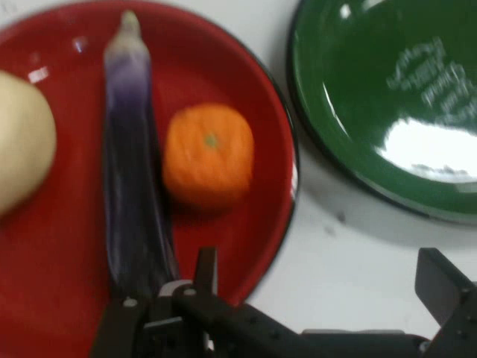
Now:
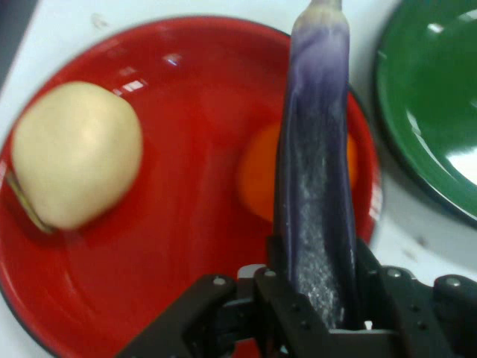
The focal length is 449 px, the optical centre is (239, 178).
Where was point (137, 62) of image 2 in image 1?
[47, 47]
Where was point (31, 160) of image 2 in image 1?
out of view
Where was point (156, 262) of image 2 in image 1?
[78, 255]
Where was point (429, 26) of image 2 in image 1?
[341, 7]
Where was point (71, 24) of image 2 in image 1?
out of view
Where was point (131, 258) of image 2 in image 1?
[52, 253]
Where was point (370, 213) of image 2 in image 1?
[288, 193]
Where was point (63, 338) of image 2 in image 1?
out of view
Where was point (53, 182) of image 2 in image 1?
out of view
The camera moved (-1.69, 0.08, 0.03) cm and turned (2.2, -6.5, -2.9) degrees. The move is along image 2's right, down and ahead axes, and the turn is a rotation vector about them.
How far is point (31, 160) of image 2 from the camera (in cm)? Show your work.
In image 1: out of view, so can't triangulate
Depth by eye ~ 25.7 cm
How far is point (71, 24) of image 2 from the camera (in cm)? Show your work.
In image 1: out of view, so can't triangulate
Depth by eye ~ 36.3 cm
